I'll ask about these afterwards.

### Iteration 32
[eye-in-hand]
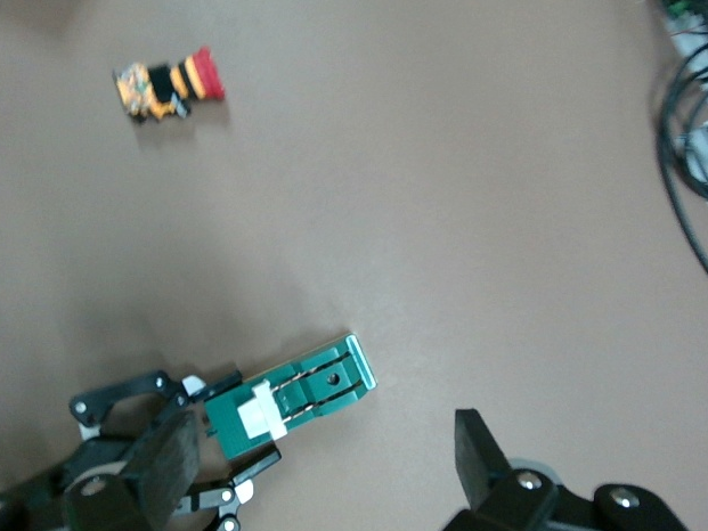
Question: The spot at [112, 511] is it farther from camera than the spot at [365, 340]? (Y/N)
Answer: N

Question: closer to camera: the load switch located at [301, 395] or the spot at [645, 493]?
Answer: Looks like the spot at [645, 493].

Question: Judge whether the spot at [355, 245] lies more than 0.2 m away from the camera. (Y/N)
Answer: Y


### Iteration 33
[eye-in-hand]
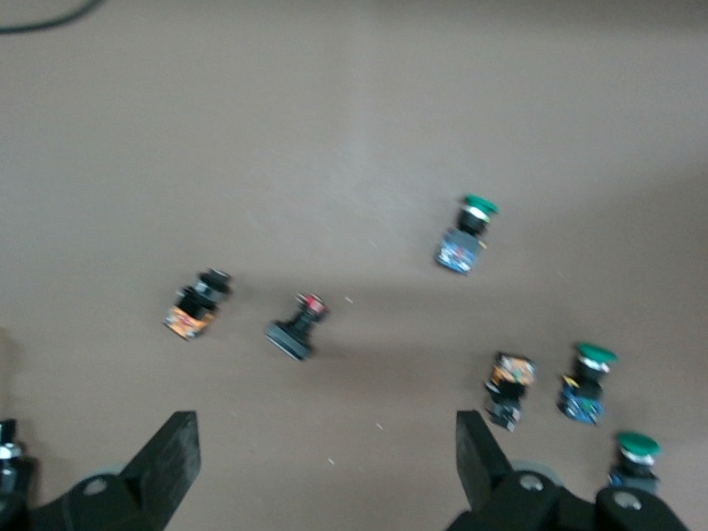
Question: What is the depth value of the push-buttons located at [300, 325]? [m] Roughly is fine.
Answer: I'd estimate 0.47 m.

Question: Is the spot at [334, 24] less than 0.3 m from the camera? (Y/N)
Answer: N

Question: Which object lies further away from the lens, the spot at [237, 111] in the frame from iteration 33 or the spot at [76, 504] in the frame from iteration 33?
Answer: My answer is the spot at [237, 111] in the frame from iteration 33.

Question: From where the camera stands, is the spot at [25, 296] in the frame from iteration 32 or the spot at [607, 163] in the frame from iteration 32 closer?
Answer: It looks like the spot at [25, 296] in the frame from iteration 32 is nearer.

